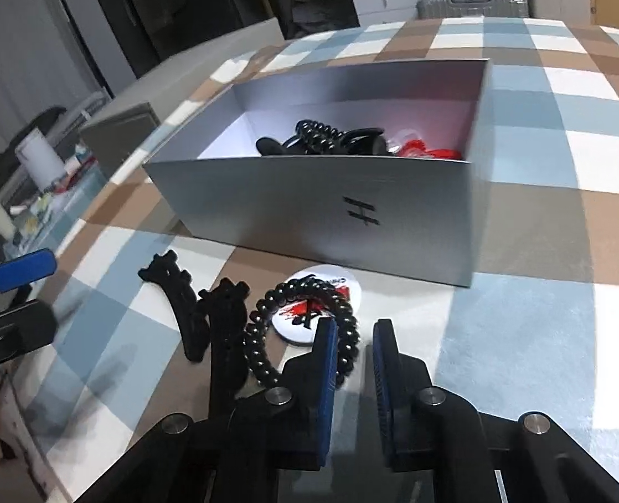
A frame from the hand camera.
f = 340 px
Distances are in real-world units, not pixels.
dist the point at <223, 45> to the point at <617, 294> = 682 millimeters
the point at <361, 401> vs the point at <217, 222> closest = the point at <361, 401>
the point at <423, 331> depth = 128 millimeters
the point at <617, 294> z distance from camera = 98 millimeters
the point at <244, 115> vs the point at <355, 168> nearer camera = the point at <355, 168>
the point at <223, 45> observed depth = 554 millimeters
